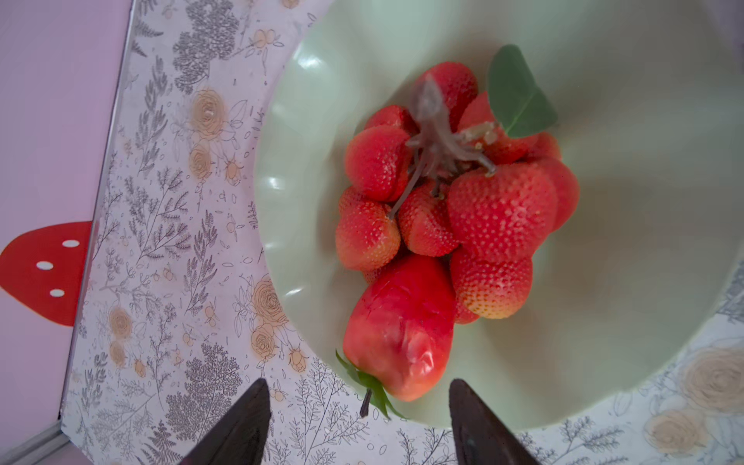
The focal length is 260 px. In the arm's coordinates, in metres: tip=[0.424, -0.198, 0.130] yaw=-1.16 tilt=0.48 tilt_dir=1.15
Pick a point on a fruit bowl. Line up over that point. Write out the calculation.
Fruit bowl: pixel (634, 68)
Where the gripper would land: (381, 349)
Offset right in the image ≈ 0.097 m
Offset up in the image ≈ 0.113 m
Image right, in the arm's axes = (cos(yaw), sin(yaw)) = (cos(-1.16), sin(-1.16)) = (0.399, -0.917)
Image up, in the arm's axes = (-sin(yaw), cos(yaw)) = (0.917, 0.399)
Move = offset right × image right + offset up × image up = 0.097 × (0.399, -0.917) + 0.113 × (0.917, 0.399) = (0.142, -0.044) m
New position = tip + move = (0.424, -0.198) + (0.142, -0.044) = (0.566, -0.242) m
Length of the move = √(0.142² + (-0.044)²) = 0.149 m
Lined up already (within 0.02 m)? 0.149 ≥ 0.02, so no
